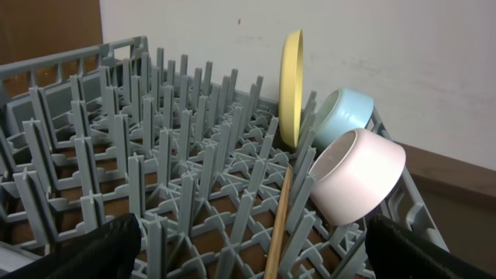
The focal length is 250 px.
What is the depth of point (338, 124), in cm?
36.8
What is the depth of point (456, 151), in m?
0.581
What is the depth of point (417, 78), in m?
0.528
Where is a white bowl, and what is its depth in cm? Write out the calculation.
Pixel: (357, 169)
Endpoints: (319, 209), (388, 140)
Span in the image = √((388 - 319)² + (209 - 140)²) = 98 px
Real span ≈ 10.4 cm
Depth = focal length × real span / span in the image = 250 × 10.4 / 98 = 26.5 cm
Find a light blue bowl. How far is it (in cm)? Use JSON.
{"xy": [346, 108], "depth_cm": 36.6}
